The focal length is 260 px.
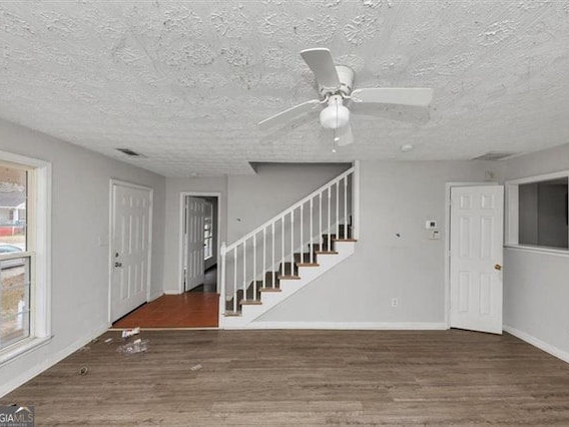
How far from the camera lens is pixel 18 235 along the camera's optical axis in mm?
2494

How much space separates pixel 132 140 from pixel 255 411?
9.00ft

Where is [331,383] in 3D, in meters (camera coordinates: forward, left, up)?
(2.40, -0.43, -1.55)

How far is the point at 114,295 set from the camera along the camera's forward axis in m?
3.73

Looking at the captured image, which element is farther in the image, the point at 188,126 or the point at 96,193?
the point at 96,193

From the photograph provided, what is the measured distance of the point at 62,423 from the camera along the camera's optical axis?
1.99m

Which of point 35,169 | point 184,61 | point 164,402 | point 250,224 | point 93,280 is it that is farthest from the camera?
point 250,224

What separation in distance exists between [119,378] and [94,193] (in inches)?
82.3

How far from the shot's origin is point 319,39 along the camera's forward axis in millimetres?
1173

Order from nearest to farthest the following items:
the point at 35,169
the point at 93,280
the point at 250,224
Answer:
the point at 35,169, the point at 93,280, the point at 250,224

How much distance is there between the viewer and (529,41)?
1147 millimetres

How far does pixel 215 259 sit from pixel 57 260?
5218mm

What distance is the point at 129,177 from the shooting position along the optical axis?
4.00 m

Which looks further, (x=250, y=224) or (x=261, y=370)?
(x=250, y=224)

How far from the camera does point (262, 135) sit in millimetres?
2539

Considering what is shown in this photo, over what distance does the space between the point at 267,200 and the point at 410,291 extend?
263 centimetres

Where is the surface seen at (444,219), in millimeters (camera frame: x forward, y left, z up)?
(3583, -2214, -74)

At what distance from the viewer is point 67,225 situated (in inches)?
114

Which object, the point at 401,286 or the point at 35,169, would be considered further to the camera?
the point at 401,286

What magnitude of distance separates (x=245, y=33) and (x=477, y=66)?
1.19m

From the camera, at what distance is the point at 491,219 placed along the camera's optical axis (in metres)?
3.35

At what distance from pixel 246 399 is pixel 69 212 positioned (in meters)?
2.63

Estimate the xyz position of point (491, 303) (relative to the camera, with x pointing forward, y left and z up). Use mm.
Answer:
(3351, -2695, -1163)
